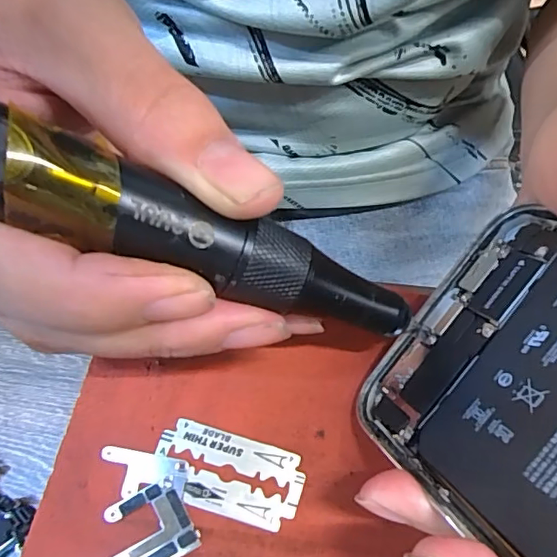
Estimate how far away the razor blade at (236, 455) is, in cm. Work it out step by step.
Edges: (155, 450), (300, 499)
Real size: about 4.3 cm
Apparent size = sqrt((300 - 155)^2 + (499 - 450)^2) = 153 px
Focal length: about 530 px
Distance from the camera = focal length * real size / apparent size = 530 * 4.3 / 153 = 14.9 cm
